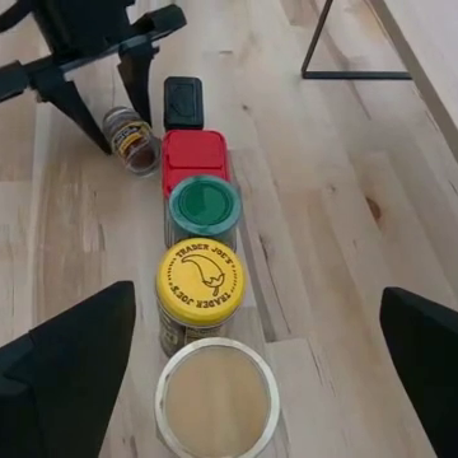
Q1. If you cropped inward from the left edge of this photo, which would be cut off first, the lid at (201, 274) or the jar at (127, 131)?
A1. The jar

Q2. Left or right: which direction should I push the jar to widen its gap from the photo's centre line?
A2. Left

Q3. Suppose you list the objects from nearest to farthest relative to the camera. Is the jar listed later than the lid?
A3. Yes

Q4. Using a camera frame where z increases straight out from the lens, is the z value of the lid smaller than that of the jar?
A4. Yes

